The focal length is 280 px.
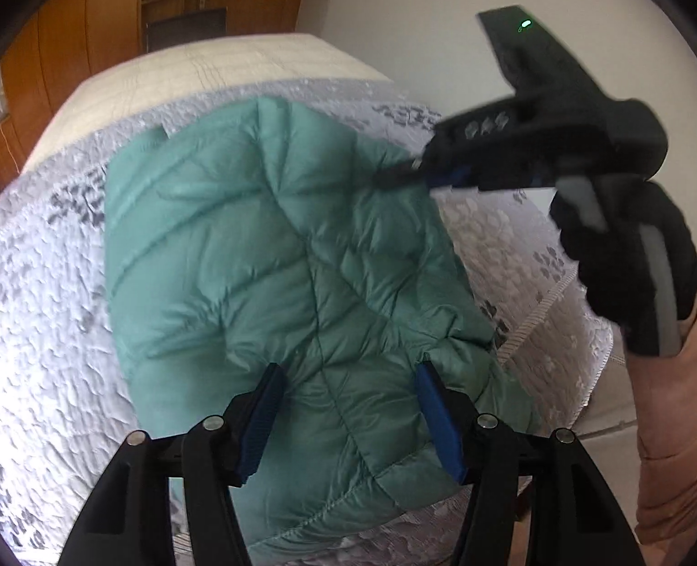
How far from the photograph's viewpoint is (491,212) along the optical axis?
0.407 meters

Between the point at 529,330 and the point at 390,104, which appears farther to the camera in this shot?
the point at 390,104

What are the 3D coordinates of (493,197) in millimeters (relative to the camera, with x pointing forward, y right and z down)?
(433, 255, -154)

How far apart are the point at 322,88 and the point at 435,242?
532 millimetres

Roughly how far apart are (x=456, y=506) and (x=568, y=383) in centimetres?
24.0

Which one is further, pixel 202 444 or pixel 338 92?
pixel 338 92

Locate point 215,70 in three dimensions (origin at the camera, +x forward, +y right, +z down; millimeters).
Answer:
(498, -337, -545)

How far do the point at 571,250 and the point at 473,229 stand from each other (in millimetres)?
275

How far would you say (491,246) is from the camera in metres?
0.364

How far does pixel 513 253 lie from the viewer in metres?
0.373

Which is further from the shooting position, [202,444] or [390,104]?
[390,104]

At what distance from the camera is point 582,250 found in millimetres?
106

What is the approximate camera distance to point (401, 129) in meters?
0.469

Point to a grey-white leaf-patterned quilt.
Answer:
[44, 303]

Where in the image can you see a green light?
(524, 24)

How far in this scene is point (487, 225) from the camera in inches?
15.17

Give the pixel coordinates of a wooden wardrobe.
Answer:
(77, 42)

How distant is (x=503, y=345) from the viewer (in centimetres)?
28.8

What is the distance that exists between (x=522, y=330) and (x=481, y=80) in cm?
92.9

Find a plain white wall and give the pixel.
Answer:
(396, 30)

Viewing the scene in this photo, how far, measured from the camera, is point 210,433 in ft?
0.214

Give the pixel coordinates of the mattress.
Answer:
(204, 71)
